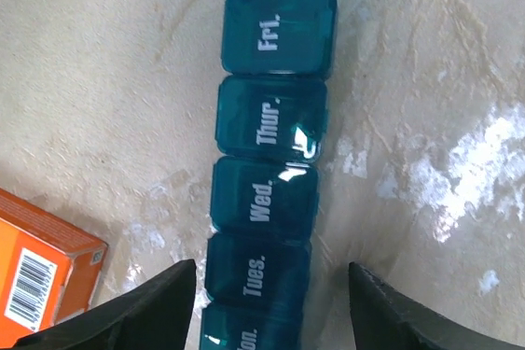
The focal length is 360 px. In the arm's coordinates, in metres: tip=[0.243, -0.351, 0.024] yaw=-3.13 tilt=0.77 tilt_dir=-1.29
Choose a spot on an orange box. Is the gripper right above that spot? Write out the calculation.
Orange box: pixel (44, 262)
Spot straight below the gripper: (271, 270)
Gap right in the image ≈ -0.096 m
Gap up in the image ≈ 0.001 m
Image right, in the arm's axes = (cos(yaw), sin(yaw)) = (cos(-3.13), sin(-3.13)) = (-1.000, -0.012)
Image up, in the arm's axes = (-sin(yaw), cos(yaw)) = (0.012, -1.000)
Move = gap right × image right + gap up × image up = -0.096 × (-1.000, -0.012) + 0.001 × (0.012, -1.000) = (0.096, 0.000) m
New position = tip + move = (0.243, -0.351) + (0.096, 0.000) = (0.339, -0.351) m
Length of the move = √(0.096² + 0.000²) = 0.096 m
Lined up (within 0.02 m)? 0.096 ≥ 0.02, so no
